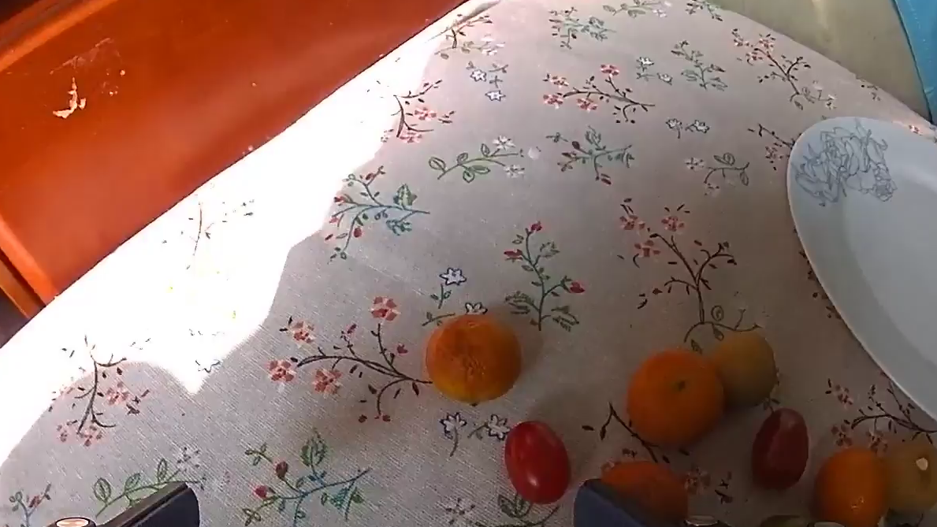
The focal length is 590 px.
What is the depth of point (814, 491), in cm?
16.3
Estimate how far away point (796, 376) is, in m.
0.19
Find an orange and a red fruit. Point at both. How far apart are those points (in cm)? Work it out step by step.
Orange: pixel (472, 357), depth ≈ 18.3 cm
Red fruit: pixel (536, 462), depth ≈ 17.2 cm
Gap in the image plane ≈ 3.7 cm
Depth gap = 18.3 - 17.2 = 1.1 cm
Straight-line distance = sqrt(gap in the image plane^2 + depth gap^2) = sqrt(3.7^2 + 1.1^2) = 3.9 cm
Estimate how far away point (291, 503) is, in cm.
18.8
